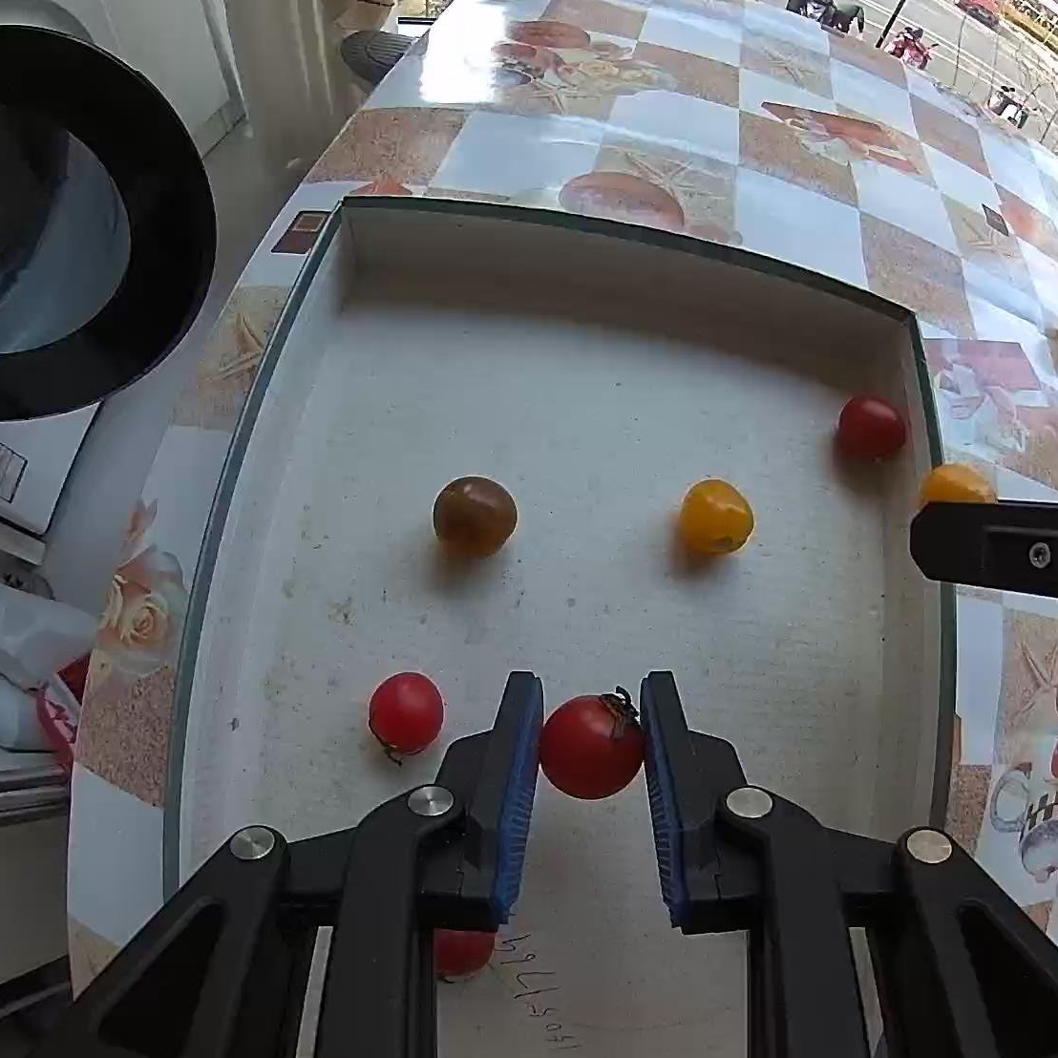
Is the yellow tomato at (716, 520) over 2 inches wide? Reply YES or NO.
NO
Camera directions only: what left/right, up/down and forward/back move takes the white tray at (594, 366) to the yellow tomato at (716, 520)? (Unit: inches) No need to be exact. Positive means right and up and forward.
1, -2, -1
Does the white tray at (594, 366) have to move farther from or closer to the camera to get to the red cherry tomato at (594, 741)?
closer
